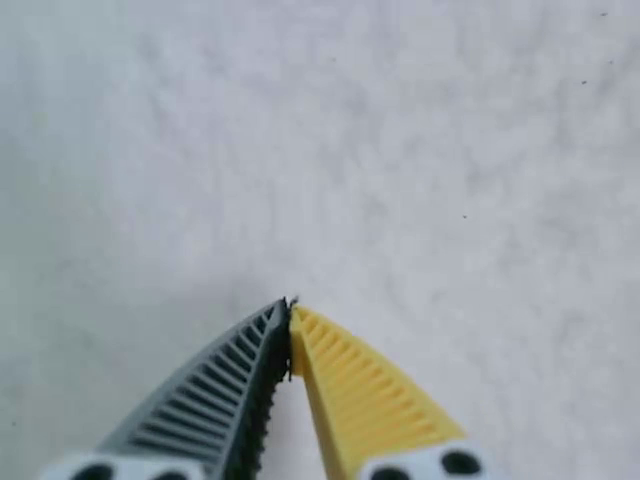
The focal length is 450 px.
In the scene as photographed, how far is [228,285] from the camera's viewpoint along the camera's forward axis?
0.143 m

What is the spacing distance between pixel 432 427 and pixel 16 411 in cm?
13.1

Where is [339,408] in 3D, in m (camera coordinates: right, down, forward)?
(0.004, 0.034, 0.093)

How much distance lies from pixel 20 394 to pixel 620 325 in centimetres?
18.5

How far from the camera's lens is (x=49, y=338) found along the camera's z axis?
0.475 feet

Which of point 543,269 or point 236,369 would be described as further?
point 543,269

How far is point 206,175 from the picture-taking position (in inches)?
5.88

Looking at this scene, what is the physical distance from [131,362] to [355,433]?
86 mm

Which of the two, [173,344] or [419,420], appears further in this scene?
[173,344]

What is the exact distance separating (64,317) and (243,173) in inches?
2.90

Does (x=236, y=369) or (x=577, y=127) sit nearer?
(x=236, y=369)

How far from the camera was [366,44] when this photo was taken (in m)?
0.152

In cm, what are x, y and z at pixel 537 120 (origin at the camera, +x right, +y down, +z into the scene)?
(6.9, -3.9, 14.4)

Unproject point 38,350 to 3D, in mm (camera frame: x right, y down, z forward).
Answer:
(-90, 35, 144)

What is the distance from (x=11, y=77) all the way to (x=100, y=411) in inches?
4.74

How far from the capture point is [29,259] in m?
0.149

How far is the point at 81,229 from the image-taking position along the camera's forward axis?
150mm

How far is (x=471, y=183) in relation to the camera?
0.143 m

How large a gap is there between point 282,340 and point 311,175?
0.182ft

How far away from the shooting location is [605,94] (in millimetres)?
144

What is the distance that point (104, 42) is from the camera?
16.0 cm
